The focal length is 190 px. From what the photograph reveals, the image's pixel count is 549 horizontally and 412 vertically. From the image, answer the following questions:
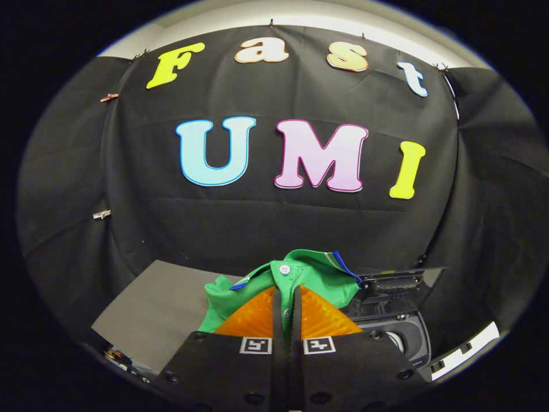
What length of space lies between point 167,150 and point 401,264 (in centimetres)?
132.5

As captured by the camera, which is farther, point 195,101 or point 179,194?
point 179,194

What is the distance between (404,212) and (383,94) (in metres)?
0.628

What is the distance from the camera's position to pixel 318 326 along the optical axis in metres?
0.079

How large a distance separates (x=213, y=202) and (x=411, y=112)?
1.001m

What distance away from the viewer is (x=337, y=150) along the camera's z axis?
2.191 ft

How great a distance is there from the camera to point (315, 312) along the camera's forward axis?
0.096 m

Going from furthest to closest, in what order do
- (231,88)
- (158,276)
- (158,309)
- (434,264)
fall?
(434,264), (231,88), (158,276), (158,309)

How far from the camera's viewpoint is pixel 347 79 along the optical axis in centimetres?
55.3

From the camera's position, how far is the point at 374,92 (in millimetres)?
561

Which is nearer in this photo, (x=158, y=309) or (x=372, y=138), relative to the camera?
(x=158, y=309)

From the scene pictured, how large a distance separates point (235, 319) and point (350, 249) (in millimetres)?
816

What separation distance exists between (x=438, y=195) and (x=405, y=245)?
350 millimetres

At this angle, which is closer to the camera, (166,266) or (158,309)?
(158,309)

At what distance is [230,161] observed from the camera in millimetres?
699

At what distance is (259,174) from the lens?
2.351ft

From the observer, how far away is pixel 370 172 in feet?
2.248

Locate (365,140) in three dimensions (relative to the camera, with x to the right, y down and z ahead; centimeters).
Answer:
(35.7, -30.6, 64.4)

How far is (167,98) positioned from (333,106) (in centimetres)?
71.0

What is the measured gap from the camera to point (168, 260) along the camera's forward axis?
2.881 ft

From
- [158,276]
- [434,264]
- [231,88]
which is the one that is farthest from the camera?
[434,264]

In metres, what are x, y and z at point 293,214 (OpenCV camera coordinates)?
(0.076, 0.041, 0.763)

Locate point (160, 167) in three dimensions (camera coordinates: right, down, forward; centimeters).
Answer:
(-50.7, -20.0, 70.9)
